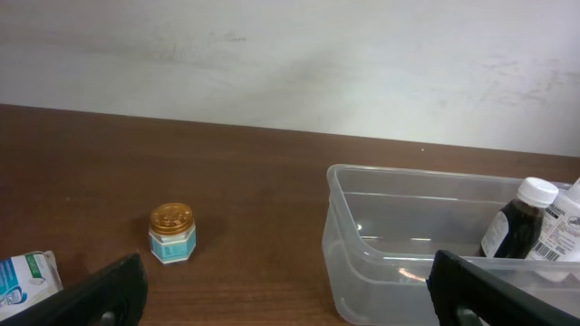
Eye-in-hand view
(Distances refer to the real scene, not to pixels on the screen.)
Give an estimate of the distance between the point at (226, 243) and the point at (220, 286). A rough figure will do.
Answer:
6 cm.
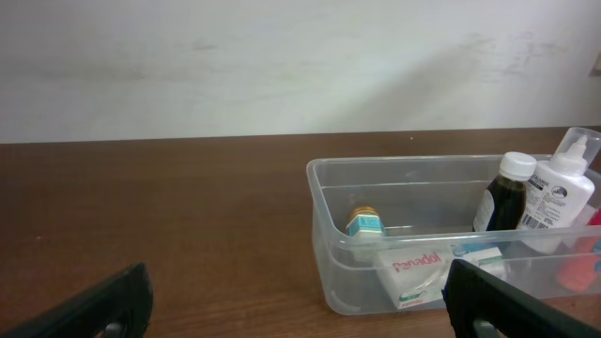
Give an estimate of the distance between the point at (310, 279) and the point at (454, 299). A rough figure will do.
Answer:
24 cm.
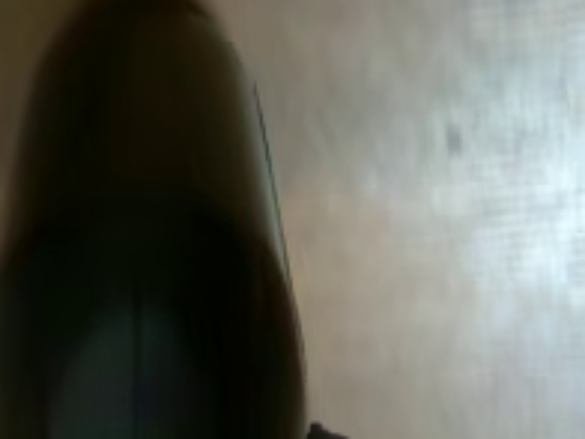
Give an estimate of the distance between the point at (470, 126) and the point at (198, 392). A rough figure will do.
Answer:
9 cm.
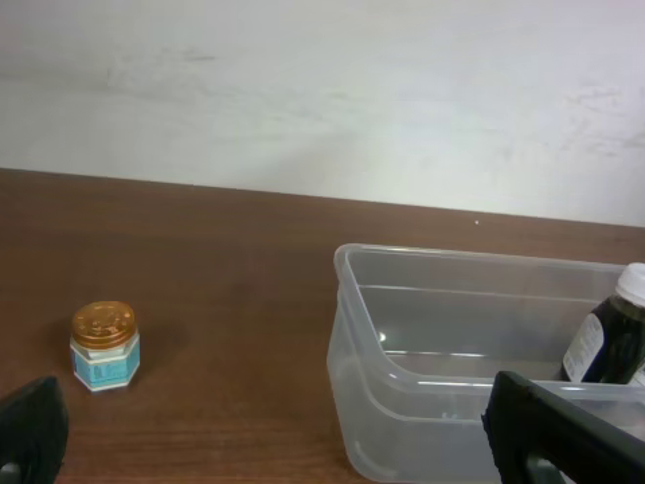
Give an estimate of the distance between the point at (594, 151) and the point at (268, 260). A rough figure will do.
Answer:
55 cm.
